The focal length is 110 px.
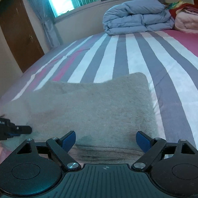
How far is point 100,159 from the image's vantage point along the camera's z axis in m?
0.136

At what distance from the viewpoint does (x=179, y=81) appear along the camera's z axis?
0.704 feet

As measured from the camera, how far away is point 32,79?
59.3 cm

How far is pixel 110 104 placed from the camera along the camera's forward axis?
191mm

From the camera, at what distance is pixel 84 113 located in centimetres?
19.5

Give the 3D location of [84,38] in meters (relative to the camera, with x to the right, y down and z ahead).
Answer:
(-0.164, -0.642, 1.102)

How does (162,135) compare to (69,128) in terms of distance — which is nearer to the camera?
(162,135)

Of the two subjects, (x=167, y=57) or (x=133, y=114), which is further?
(x=167, y=57)

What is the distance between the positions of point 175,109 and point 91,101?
0.155m

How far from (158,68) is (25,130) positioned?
1.160ft

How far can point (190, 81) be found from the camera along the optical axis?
0.671ft

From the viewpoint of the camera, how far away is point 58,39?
168.8cm

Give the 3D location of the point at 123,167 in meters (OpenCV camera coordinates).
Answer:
(0.013, 0.038, 0.054)

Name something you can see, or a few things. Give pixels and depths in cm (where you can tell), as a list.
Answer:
- brown door (19,34)
- bed sheet (175,73): 24.1 cm
- folded blue-grey duvet (137,17): 63.9 cm

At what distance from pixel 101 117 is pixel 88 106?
3.9 cm

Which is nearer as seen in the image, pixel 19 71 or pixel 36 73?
pixel 36 73

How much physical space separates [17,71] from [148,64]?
2912 millimetres

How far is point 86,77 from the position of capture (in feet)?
1.151
